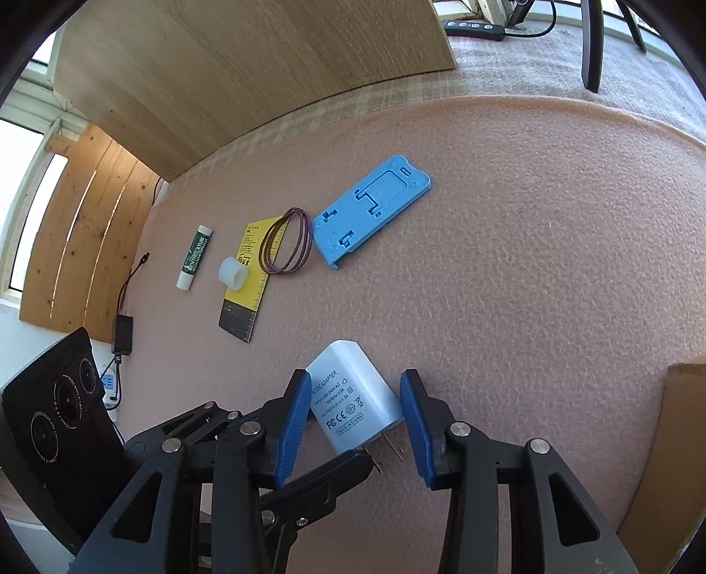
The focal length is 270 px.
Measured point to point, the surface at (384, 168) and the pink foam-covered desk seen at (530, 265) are 10.1 centimeters apart.
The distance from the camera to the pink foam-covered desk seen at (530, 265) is 10.6 centimeters.
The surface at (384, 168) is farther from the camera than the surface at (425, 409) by 6.3 centimeters.
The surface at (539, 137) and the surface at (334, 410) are 18.8 centimeters apart.
